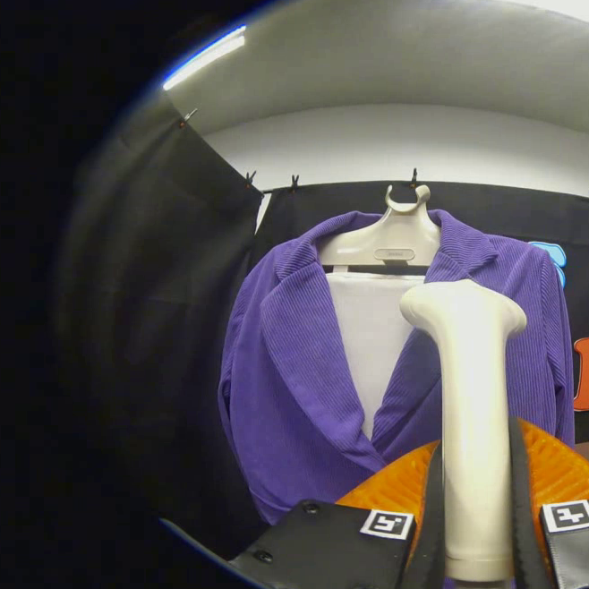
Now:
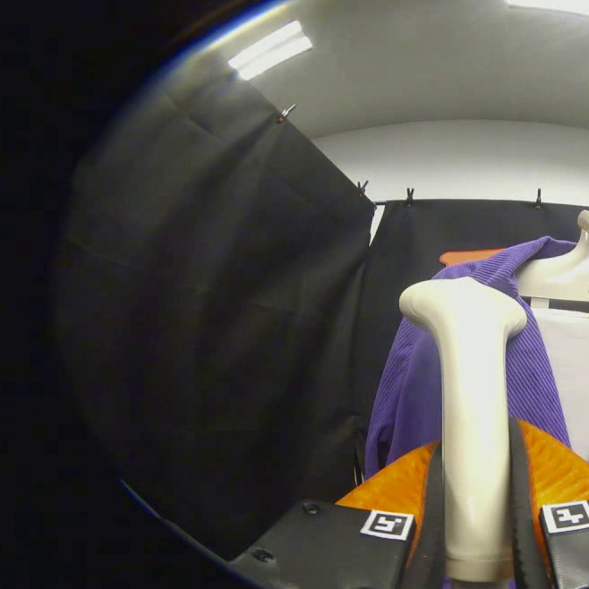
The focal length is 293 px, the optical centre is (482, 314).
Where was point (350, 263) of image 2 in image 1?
[237, 253]
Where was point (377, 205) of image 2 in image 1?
[264, 194]
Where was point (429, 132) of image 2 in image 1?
[324, 117]
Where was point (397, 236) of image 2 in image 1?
[281, 223]
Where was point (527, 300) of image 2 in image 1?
[332, 267]
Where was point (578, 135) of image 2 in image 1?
[470, 116]
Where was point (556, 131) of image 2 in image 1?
[448, 112]
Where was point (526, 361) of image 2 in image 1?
[313, 319]
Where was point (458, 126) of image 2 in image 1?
[353, 110]
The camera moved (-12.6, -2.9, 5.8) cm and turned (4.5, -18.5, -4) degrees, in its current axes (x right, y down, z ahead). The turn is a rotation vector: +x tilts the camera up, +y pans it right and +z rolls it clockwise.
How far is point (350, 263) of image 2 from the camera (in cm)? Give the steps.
Match in image 1: (237, 253)
Lens distortion: too large to triangulate
Estimated depth: about 107.4 cm
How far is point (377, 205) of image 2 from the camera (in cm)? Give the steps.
Match in image 1: (264, 194)
Lens distortion: too large to triangulate
Estimated depth: about 132.8 cm
